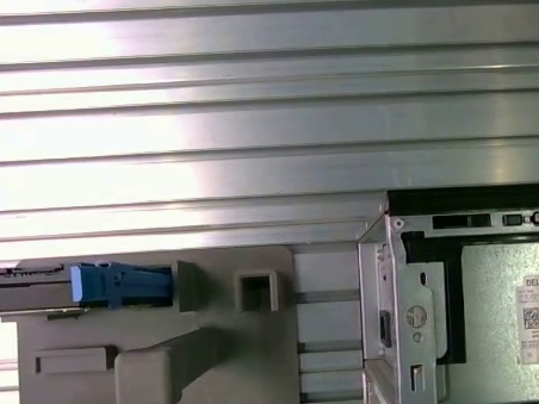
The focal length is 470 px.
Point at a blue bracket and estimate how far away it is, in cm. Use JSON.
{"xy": [98, 284], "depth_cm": 22.3}
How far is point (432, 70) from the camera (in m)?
0.389
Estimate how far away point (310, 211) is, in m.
0.382
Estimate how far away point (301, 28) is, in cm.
38.7
